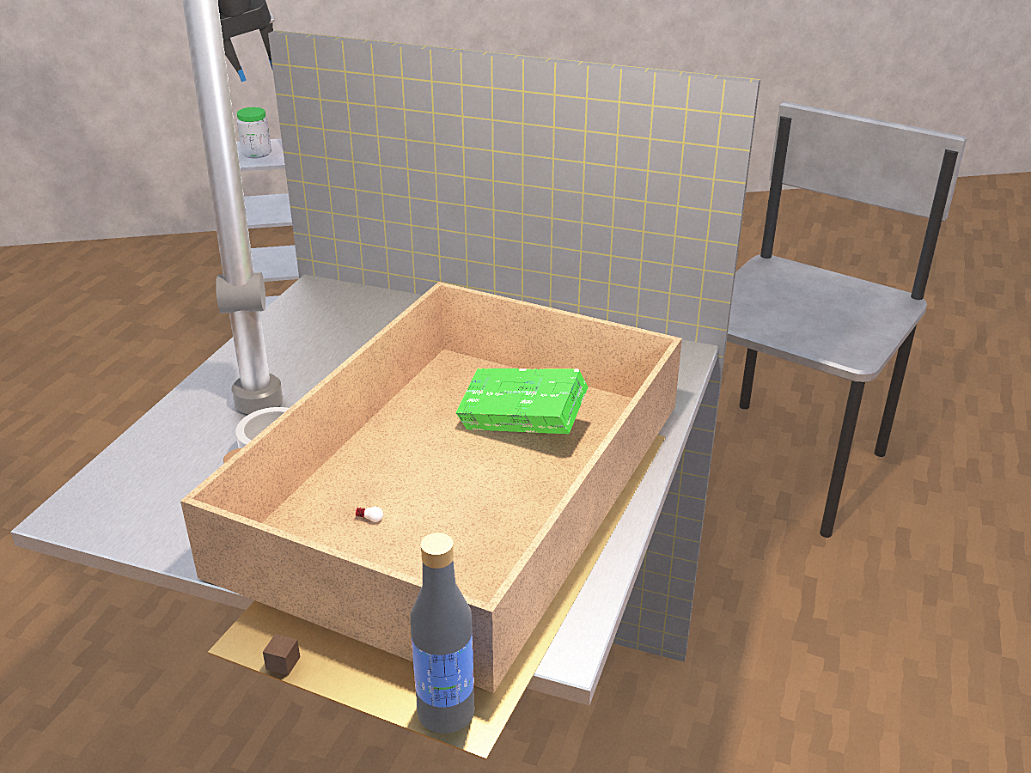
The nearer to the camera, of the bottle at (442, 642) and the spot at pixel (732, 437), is the bottle at (442, 642).
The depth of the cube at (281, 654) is four feet.
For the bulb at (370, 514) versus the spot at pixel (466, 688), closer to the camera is the spot at pixel (466, 688).
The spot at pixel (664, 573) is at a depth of seven feet.
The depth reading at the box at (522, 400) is five feet.
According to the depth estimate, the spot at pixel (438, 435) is five feet from the camera.
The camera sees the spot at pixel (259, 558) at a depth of four feet.
